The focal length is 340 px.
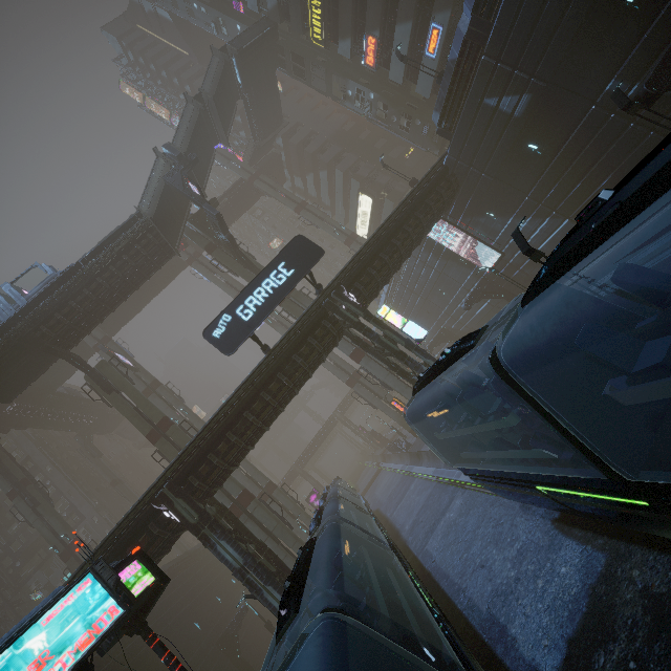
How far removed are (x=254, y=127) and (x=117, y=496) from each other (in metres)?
64.6

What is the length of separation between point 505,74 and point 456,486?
2333 cm

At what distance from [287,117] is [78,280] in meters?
43.0

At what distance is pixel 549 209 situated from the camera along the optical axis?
21.3 metres

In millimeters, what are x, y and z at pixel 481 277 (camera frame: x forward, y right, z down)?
(30141, 13139, -5228)

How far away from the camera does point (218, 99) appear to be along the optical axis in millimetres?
33969

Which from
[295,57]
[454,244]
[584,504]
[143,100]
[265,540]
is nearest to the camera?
[584,504]

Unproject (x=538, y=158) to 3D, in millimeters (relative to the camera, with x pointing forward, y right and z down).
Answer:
(19609, 11858, -10326)

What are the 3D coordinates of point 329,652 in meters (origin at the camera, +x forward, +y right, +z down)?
(4.98, -0.09, 4.70)

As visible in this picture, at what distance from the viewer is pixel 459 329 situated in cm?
3969

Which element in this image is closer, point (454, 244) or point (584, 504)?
point (584, 504)

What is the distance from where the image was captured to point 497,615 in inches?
426

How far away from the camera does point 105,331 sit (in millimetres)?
46375

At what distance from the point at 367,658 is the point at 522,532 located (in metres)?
10.2

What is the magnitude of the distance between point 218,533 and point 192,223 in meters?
28.4

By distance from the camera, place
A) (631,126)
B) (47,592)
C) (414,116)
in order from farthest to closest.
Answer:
(47,592), (414,116), (631,126)

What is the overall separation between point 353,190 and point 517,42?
36.0 meters

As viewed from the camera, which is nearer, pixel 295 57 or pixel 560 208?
pixel 560 208

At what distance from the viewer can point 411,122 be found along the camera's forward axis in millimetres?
35344

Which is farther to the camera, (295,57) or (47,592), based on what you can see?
(47,592)

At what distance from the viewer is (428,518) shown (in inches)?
866

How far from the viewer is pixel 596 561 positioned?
8922 mm

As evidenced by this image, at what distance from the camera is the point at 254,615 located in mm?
38438
